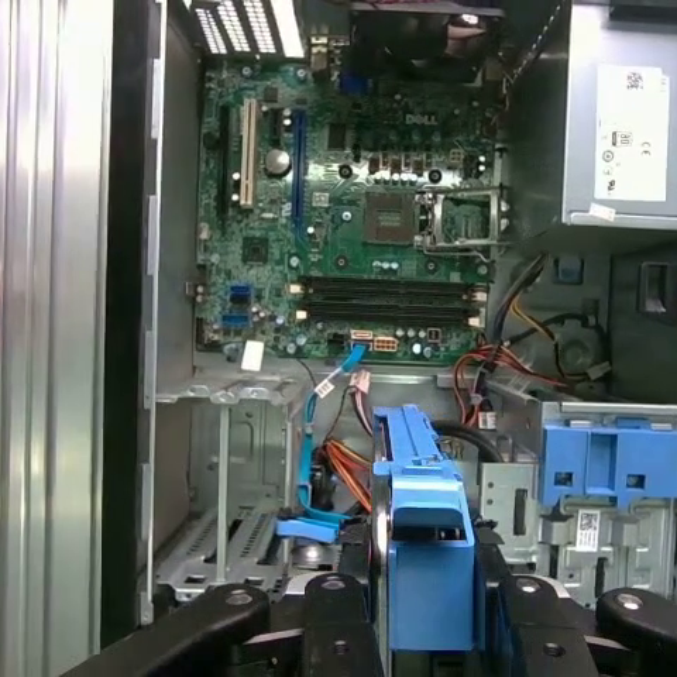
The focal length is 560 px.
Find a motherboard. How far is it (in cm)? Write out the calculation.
Position in the image: (351, 198)
Edge pixels: (199, 205), (506, 222)
Apparent size = √((506 − 199)² + (222 − 205)²) = 307 px
Actual size ≈ 24.8 cm
Depth = focal length × actual size ÷ apparent size = 560 × 24.8 ÷ 307 = 45.2 cm
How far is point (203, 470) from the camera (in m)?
0.480
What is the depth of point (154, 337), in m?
0.313
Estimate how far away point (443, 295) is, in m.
0.461
